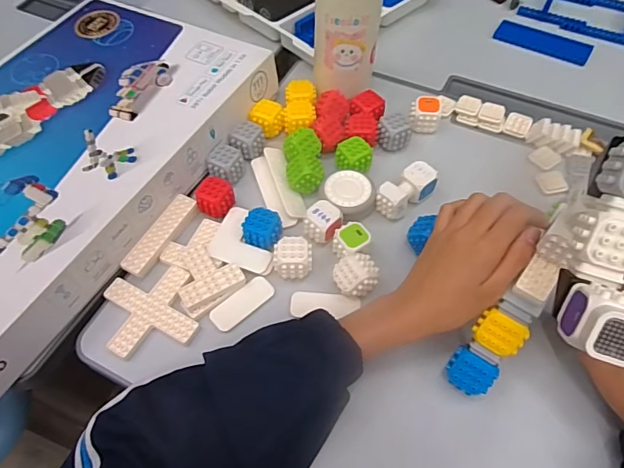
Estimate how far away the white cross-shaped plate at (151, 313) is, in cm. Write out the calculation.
Opposite edges: (107, 345), (198, 326)
Physical size ≈ 9.1 cm
Size in pixels = √((198 - 107)² + (345 - 326)²) = 93 px
Focal length ≈ 440 px
Distance from the camera = focal length · physical size / size in pixels = 440 · 9.1 / 93 = 43.1 cm
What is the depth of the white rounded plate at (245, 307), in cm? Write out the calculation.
Opposite edges: (214, 326), (269, 282)
Physical size ≈ 6.9 cm
Size in pixels = √((269 - 214)² + (326 - 282)²) = 70 px
Distance from the camera = focal length · physical size / size in pixels = 440 · 6.9 / 70 = 43.4 cm
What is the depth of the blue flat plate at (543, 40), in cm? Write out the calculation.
Opposite edges: (496, 28), (589, 57)
Physical size ≈ 13.6 cm
Size in pixels = √((589 - 496)² + (57 - 28)²) = 97 px
Distance from the camera = focal length · physical size / size in pixels = 440 · 13.6 / 97 = 61.7 cm
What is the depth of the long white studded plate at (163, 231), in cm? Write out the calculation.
Opposite edges: (192, 198), (128, 273)
Physical size ≈ 10.2 cm
Size in pixels = √((192 - 128)² + (273 - 198)²) = 99 px
Distance from the camera = focal length · physical size / size in pixels = 440 · 10.2 / 99 = 45.3 cm
